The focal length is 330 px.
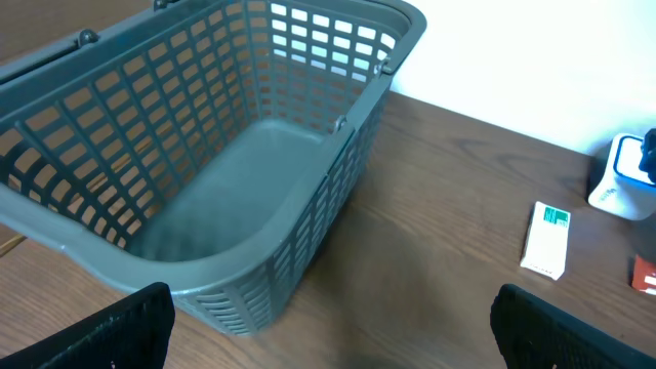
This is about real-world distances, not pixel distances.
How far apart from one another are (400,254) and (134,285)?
15.50 inches

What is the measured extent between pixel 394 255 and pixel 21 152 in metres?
0.451

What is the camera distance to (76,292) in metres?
0.448

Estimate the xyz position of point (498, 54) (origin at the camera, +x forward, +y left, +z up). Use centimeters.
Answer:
(62.0, -31.6, 24.4)

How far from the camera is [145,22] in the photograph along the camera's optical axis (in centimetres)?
38.3

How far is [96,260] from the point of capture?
18.2 cm

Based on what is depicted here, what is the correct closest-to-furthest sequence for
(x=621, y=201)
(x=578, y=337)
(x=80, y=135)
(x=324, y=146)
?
(x=578, y=337) < (x=324, y=146) < (x=80, y=135) < (x=621, y=201)

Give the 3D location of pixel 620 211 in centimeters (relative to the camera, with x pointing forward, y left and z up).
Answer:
(55.0, -48.5, -4.5)

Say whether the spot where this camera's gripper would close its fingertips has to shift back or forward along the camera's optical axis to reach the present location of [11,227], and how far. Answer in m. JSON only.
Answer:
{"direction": "forward", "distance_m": 0.109}

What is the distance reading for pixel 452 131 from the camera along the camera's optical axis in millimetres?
687

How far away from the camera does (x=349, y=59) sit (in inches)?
19.99

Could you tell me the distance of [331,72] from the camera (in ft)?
1.750

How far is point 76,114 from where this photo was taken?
34.5cm

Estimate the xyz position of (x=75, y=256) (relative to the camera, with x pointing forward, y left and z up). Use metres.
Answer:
(0.185, 0.144, -0.040)

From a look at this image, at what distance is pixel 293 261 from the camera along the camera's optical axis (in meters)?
0.333

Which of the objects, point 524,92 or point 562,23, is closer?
point 562,23

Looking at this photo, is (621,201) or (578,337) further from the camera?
(621,201)

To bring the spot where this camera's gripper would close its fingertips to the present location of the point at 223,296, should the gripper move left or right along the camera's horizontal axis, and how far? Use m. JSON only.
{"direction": "left", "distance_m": 0.078}

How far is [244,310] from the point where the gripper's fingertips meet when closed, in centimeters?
22.0

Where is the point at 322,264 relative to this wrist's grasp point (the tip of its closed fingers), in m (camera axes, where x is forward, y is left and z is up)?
(0.391, 0.011, -0.083)

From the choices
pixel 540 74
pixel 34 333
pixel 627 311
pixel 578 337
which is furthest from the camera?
pixel 540 74

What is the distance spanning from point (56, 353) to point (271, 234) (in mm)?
140

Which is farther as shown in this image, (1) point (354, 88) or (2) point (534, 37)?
(2) point (534, 37)

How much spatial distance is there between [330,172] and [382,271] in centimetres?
27.2

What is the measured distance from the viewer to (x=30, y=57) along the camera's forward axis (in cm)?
30.6

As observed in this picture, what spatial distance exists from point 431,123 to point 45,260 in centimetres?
70.5

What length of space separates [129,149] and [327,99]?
30.8 centimetres
